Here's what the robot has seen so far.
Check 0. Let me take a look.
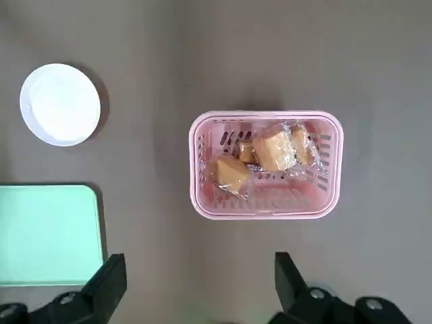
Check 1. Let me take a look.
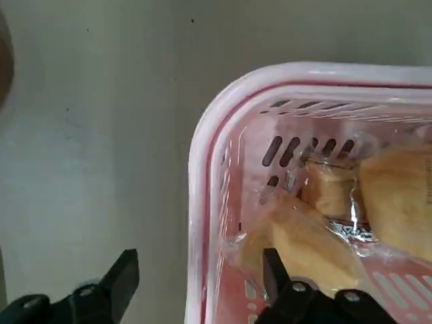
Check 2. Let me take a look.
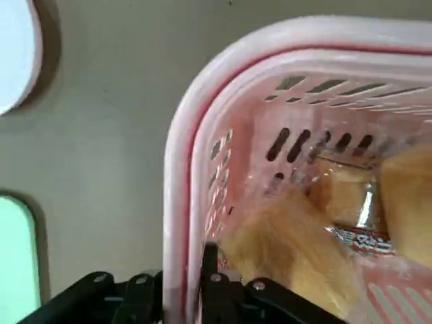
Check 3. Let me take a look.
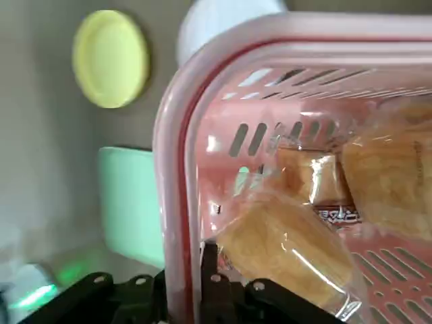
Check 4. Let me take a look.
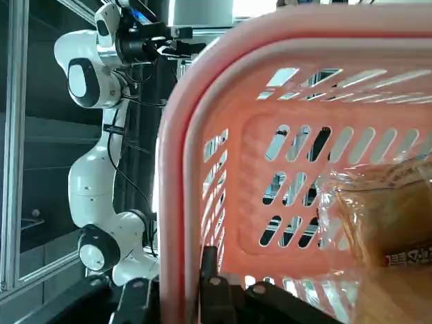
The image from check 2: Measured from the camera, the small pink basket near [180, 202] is 0.097 meters away.
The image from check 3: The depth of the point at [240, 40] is 0.085 meters.
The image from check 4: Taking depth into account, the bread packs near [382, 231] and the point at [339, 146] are 0.087 meters apart.
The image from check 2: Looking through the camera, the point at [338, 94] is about 0.212 meters away.
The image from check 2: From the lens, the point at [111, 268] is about 0.331 meters away.
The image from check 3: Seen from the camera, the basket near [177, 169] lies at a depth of 0.094 meters.
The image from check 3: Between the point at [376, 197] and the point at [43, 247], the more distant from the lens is the point at [43, 247].
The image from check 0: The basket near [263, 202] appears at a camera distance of 0.551 meters.
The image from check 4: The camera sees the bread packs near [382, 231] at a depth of 0.240 meters.
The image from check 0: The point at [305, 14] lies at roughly 0.566 meters from the camera.
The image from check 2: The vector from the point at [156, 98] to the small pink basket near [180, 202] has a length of 0.200 meters.
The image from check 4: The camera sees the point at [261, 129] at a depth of 0.253 meters.
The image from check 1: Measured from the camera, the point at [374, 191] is 0.202 meters away.
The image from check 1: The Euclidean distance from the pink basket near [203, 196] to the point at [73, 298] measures 0.064 meters.
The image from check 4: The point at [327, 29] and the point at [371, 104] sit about 0.190 meters from each other.
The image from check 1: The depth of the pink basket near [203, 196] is 0.120 meters.
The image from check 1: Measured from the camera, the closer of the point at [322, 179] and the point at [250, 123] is the point at [322, 179].
